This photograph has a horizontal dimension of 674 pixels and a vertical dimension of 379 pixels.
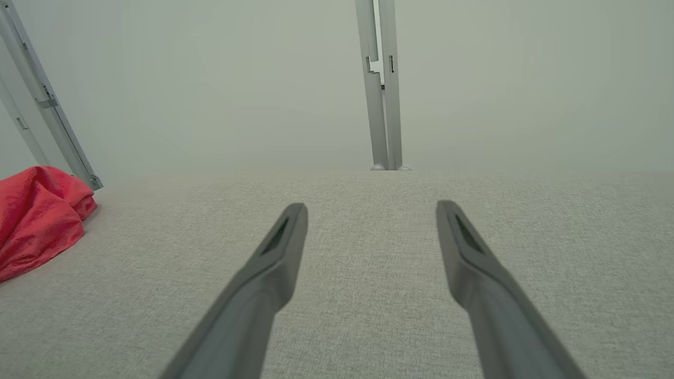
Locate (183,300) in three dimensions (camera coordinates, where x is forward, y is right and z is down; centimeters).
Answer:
(30.1, -13.8, 10.1)

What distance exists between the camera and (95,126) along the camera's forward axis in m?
1.07

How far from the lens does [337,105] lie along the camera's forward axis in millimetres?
799

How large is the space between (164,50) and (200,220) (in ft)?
2.18

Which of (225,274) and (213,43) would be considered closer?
(225,274)

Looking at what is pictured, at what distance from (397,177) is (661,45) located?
1.909ft

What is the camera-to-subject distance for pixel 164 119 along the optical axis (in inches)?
38.35

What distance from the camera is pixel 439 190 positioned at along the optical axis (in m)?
0.41

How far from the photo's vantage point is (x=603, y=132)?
0.64m

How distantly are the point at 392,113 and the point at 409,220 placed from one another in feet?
1.51

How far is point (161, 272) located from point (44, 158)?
1.03 m

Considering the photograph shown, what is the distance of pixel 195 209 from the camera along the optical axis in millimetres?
460

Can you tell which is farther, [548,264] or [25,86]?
[25,86]

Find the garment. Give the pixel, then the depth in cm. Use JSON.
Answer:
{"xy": [19, 226], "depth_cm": 39.7}

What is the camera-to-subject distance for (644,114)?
597mm

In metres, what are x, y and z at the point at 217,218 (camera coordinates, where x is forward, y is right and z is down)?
(0.423, -0.150, 0.037)

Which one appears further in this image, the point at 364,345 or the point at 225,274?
the point at 225,274

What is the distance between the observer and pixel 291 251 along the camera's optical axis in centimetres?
9.3
